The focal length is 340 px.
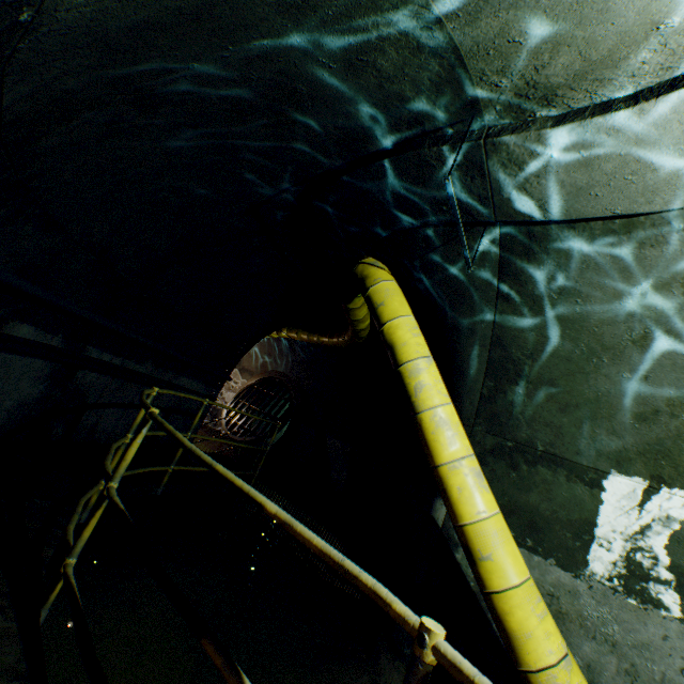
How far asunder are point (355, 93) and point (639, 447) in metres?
3.78

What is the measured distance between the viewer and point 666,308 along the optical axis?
2748 millimetres

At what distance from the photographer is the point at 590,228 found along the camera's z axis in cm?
271

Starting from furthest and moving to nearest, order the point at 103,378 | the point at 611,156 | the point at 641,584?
the point at 103,378 → the point at 641,584 → the point at 611,156

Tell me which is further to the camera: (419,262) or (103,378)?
(103,378)

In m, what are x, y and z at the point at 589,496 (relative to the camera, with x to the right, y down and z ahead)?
(2.36, 1.47, 3.26)

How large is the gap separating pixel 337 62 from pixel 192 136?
1.48m

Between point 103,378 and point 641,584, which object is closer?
point 641,584

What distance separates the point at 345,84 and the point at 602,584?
448cm

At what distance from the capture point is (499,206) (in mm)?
2795

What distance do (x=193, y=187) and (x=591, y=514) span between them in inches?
204

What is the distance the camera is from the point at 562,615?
306 cm

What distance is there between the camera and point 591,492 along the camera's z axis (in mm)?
3258

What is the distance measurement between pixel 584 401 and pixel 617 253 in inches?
57.0

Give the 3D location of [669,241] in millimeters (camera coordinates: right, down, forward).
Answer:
(2376, -733, 2480)

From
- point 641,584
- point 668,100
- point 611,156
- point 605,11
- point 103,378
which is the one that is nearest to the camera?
point 605,11

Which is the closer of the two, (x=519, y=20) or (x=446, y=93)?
(x=519, y=20)

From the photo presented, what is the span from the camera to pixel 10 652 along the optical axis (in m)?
1.68

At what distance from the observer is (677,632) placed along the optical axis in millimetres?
2633

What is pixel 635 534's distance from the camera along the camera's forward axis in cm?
298

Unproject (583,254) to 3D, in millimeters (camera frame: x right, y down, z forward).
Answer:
(2042, -738, 2898)

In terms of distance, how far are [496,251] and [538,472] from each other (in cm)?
232

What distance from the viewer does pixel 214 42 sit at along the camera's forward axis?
168 centimetres
